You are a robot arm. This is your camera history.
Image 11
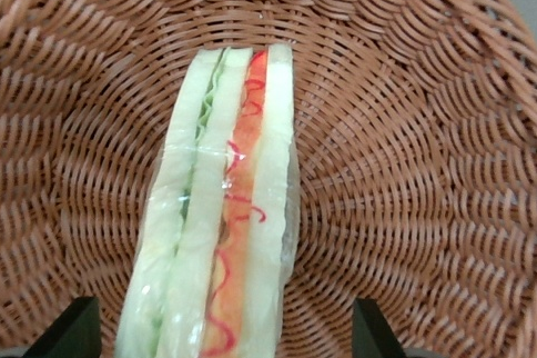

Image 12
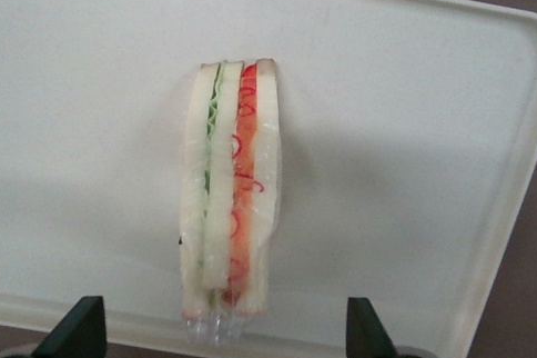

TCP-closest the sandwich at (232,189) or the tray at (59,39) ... The sandwich
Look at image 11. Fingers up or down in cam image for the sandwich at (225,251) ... Up
